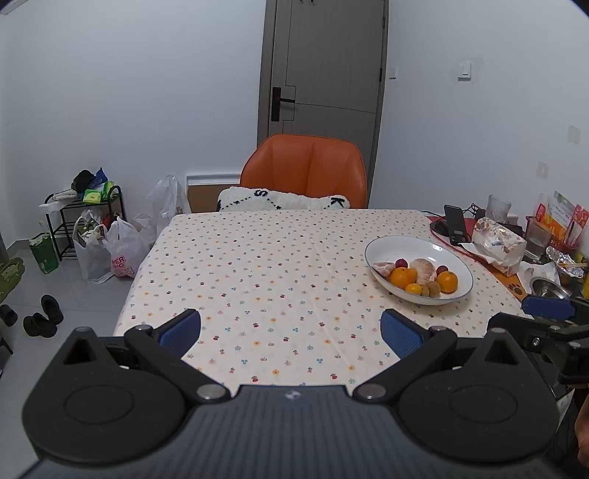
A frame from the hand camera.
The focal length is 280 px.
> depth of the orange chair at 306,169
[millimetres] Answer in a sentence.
Measured from the camera, the orange chair at 306,169 is 1030 mm away.
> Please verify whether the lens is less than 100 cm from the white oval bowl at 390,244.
Yes.
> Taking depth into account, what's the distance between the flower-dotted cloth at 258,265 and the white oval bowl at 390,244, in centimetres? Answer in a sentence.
A straight line from the flower-dotted cloth at 258,265 to the white oval bowl at 390,244 would be 25.9 cm long.
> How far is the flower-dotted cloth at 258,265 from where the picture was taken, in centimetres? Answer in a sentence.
Measured from the camera, the flower-dotted cloth at 258,265 is 48.4 cm away.
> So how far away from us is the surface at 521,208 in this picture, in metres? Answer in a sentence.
From the viewpoint of this photo, the surface at 521,208 is 0.791 m away.
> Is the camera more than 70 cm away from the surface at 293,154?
Yes.
